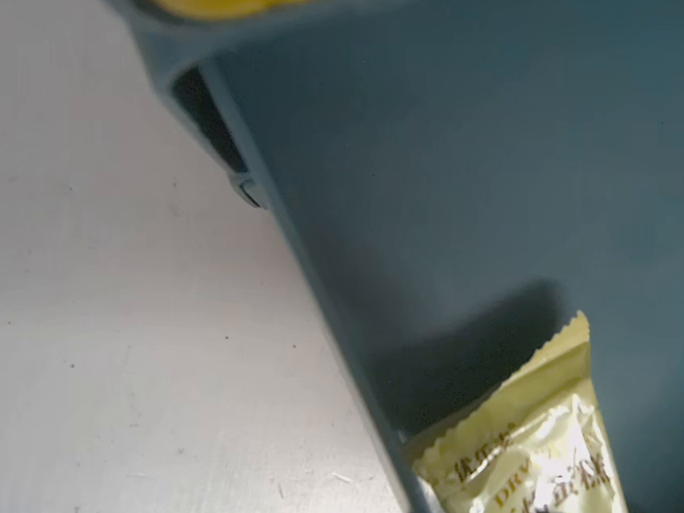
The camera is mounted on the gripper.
Operator: Compute the norm of the vector from the point at (675, 10) to the point at (177, 287).
(1) 18 centimeters (2) 48 centimeters (3) 30 centimeters (4) 78 centimeters
Robot: (1)
Operator: Distance, the point at (202, 176) to the point at (622, 286)?
(1) 9 centimeters (2) 15 centimeters
Robot: (2)
Operator: Please tell me whether the point at (675, 10) or the point at (177, 287) is farther from the camera.
(1) the point at (177, 287) (2) the point at (675, 10)
Robot: (1)
Operator: If I'm looking through this camera, how far away is the point at (517, 187)?
(1) 25 centimeters (2) 14 centimeters
Robot: (2)
Operator: Which is nearer in depth, the point at (476, 71) or the point at (202, 176)?
(1) the point at (202, 176) (2) the point at (476, 71)
Robot: (2)
Operator: depth from camera for the point at (622, 286)
(1) 15 centimeters (2) 32 centimeters (3) 7 centimeters (4) 69 centimeters
Robot: (1)
Operator: Along the viewing direction, how far away is the point at (178, 344)?
(1) 20 centimeters (2) 13 centimeters
Robot: (1)
